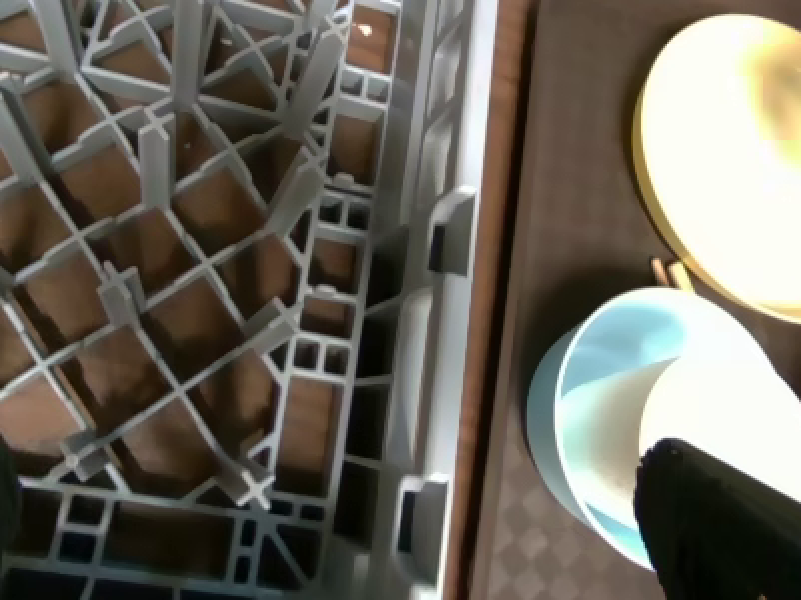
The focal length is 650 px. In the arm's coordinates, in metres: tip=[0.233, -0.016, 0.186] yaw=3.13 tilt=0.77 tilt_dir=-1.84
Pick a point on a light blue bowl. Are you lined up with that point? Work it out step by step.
Light blue bowl: at (632, 335)
Going straight down, the gripper lands at: (208, 445)
Error right in the image ≈ 0.198 m
Error up in the image ≈ 0.053 m
Image right, in the arm's axes = (cos(yaw), sin(yaw)) = (cos(3.13), sin(3.13)) = (-1.000, 0.012)
Image up, in the arm's axes = (-sin(yaw), cos(yaw)) = (-0.012, -1.000)
Move = error right * image right + error up * image up = 0.198 * (-1.000, 0.012) + 0.053 * (-0.012, -1.000) = (-0.199, -0.051) m
Goal = tip + move = (0.233, -0.016) + (-0.199, -0.051) = (0.034, -0.067) m
Distance to move = sqrt((-0.199)^2 + (-0.051)^2) = 0.205 m
Lined up (within 0.02 m)? 0.205 >= 0.02, so no
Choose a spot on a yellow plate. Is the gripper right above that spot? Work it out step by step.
Yellow plate: at (770, 161)
Going straight down, the gripper lands at: (208, 445)
Error right in the image ≈ 0.320 m
Error up in the image ≈ 0.164 m
Image right, in the arm's axes = (cos(yaw), sin(yaw)) = (cos(3.13), sin(3.13)) = (-1.000, 0.012)
Image up, in the arm's axes = (-sin(yaw), cos(yaw)) = (-0.012, -1.000)
Move = error right * image right + error up * image up = 0.320 * (-1.000, 0.012) + 0.164 * (-0.012, -1.000) = (-0.322, -0.160) m
Goal = tip + move = (0.233, -0.016) + (-0.322, -0.160) = (-0.089, -0.176) m
Distance to move = sqrt((-0.322)^2 + (-0.160)^2) = 0.360 m
Lined up (within 0.02 m)? 0.360 >= 0.02, so no
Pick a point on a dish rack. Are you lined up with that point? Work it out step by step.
Dish rack: at (78, 213)
Going straight down, the gripper lands at: (208, 445)
Error right in the image ≈ -0.062 m
Error up in the image ≈ 0.098 m
Image right, in the arm's axes = (cos(yaw), sin(yaw)) = (cos(3.13), sin(3.13)) = (-1.000, 0.012)
Image up, in the arm's axes = (-sin(yaw), cos(yaw)) = (-0.012, -1.000)
Move = error right * image right + error up * image up = -0.062 * (-1.000, 0.012) + 0.098 * (-0.012, -1.000) = (0.061, -0.099) m
Goal = tip + move = (0.233, -0.016) + (0.061, -0.099) = (0.294, -0.115) m
Distance to move = sqrt(0.061^2 + (-0.099)^2) = 0.116 m
Lined up (within 0.02 m)? 0.116 >= 0.02, so no
